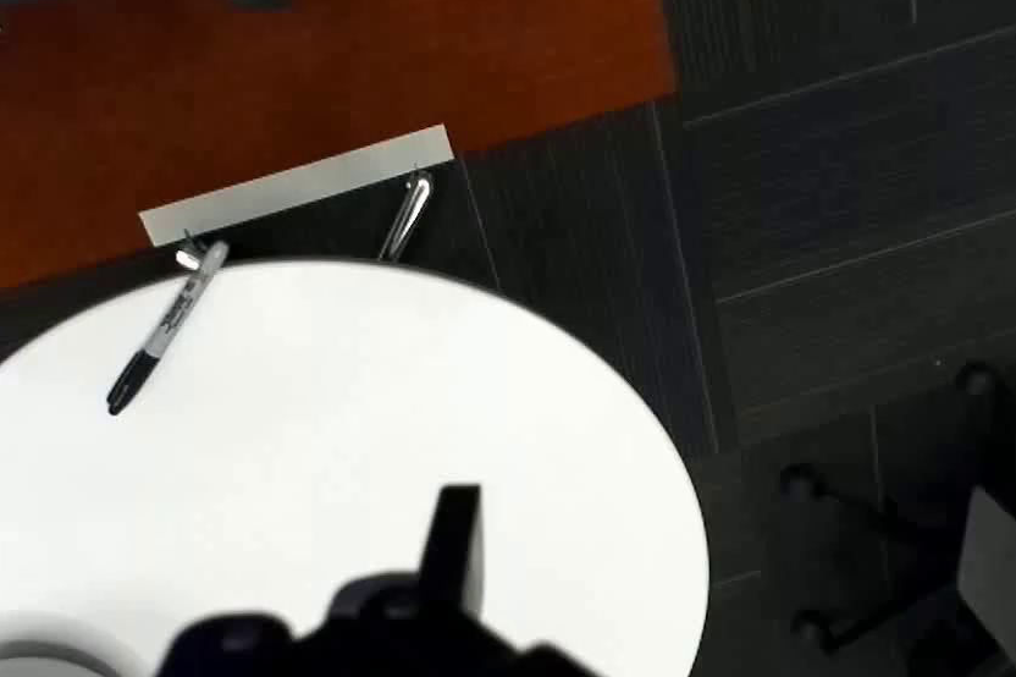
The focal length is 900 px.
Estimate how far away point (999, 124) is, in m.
1.421
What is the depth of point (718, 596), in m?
1.738
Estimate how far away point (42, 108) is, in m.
1.157
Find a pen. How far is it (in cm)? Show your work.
Pixel: (136, 373)
Endpoints: (108, 412), (225, 244)
Size in the image = √((225 - 108)² + (412 - 244)²) = 205 px
True size ≈ 13.2 cm
Depth = focal length · true size / size in the image = 900 · 13.2 / 205 = 58.0 cm
